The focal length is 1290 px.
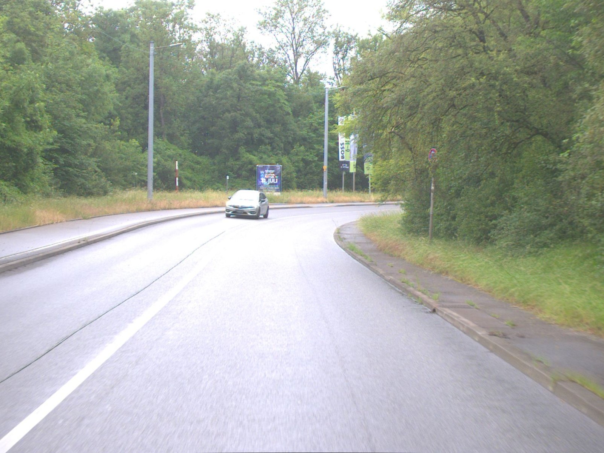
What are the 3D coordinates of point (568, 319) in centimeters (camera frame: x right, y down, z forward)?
(335, 116, 1625)

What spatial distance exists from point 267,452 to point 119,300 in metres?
11.5

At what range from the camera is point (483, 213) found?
35.4 meters

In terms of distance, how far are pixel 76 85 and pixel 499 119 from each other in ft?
135

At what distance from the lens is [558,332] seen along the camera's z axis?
1539 centimetres

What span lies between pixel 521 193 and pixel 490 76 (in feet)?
20.4

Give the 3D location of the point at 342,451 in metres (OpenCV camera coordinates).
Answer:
(0.26, 1.40, 8.12)

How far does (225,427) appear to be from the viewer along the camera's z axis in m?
8.95

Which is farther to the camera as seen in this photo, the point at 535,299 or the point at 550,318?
the point at 535,299

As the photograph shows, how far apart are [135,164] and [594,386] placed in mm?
65914

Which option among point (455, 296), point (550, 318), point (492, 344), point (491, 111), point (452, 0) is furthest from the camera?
point (452, 0)

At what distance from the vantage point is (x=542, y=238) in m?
29.6

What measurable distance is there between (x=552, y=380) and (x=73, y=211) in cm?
4090

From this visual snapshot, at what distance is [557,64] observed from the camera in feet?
98.3

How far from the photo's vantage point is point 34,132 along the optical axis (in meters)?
52.6

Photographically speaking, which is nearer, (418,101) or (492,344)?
(492,344)

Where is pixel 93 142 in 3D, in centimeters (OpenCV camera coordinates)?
(-1075, -427, 6656)

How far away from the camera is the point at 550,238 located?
97.1 feet

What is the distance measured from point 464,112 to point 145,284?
414 inches

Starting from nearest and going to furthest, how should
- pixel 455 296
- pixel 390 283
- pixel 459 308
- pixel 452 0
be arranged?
pixel 459 308
pixel 455 296
pixel 390 283
pixel 452 0

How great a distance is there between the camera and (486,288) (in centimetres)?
2341

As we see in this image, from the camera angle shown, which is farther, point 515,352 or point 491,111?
point 491,111

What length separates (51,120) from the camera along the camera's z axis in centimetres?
5691
